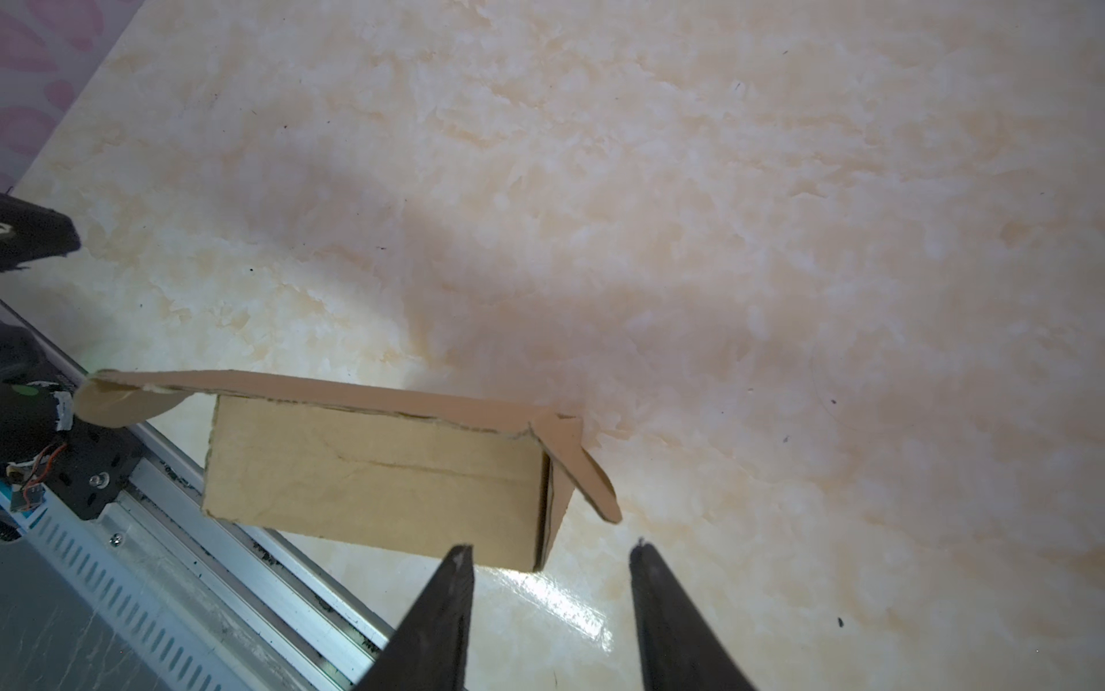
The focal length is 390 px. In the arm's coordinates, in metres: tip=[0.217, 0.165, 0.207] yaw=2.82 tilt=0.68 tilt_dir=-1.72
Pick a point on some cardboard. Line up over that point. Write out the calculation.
Cardboard: pixel (408, 471)
Where the gripper would land: (586, 476)
Error right in the picture ~ -0.063 m
Error up in the picture ~ 0.016 m
Picture right, in the arm's axes = (cos(yaw), sin(yaw)) = (cos(2.82), sin(2.82)) = (-0.949, 0.316)
Picture up, in the arm's axes = (-sin(yaw), cos(yaw)) = (-0.316, -0.949)
Move = error right * picture right + error up * picture up = -0.063 * (-0.949, 0.316) + 0.016 * (-0.316, -0.949) = (0.055, -0.035) m
Goal = tip + move = (0.217, 0.165) + (0.055, -0.035) = (0.272, 0.130) m
Length of the move = sqrt(0.055**2 + (-0.035)**2) = 0.065 m
Lined up before moving (within 0.02 m)? 0.065 >= 0.02, so no
